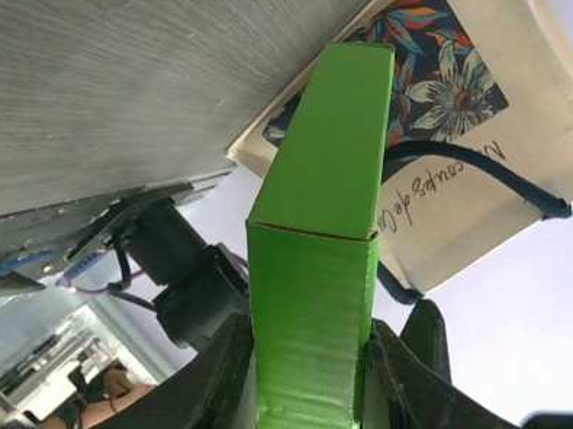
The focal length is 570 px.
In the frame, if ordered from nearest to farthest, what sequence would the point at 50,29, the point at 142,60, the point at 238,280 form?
the point at 50,29 → the point at 142,60 → the point at 238,280

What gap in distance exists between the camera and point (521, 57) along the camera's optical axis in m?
0.480

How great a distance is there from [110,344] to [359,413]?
0.865m

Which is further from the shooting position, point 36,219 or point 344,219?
point 36,219

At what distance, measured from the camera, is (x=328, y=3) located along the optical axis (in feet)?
1.331

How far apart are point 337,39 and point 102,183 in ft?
0.875

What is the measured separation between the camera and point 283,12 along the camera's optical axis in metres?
0.345

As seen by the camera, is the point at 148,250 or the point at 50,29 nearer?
the point at 50,29

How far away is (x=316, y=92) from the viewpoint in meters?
0.152

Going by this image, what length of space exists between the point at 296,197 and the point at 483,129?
0.428 meters

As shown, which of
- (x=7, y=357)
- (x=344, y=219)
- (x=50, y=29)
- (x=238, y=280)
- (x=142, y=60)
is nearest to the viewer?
(x=344, y=219)

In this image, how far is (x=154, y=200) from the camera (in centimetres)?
51.4

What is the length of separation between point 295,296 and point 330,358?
0.018 metres

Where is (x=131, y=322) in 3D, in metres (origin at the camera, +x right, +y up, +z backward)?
(-0.248, -0.174, -0.919)

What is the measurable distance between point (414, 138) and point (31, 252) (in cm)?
32.1

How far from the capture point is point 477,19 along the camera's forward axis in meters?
0.481

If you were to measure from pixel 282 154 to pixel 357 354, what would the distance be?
4.7 centimetres

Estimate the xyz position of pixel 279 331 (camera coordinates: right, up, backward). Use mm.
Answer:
(-1, -25, -122)

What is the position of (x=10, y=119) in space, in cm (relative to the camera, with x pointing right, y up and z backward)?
(-9.7, 3.3, -20.8)

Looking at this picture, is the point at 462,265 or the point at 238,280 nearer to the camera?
the point at 462,265

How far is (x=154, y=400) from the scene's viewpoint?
8.4cm

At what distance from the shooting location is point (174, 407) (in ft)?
0.263

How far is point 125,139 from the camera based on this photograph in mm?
333
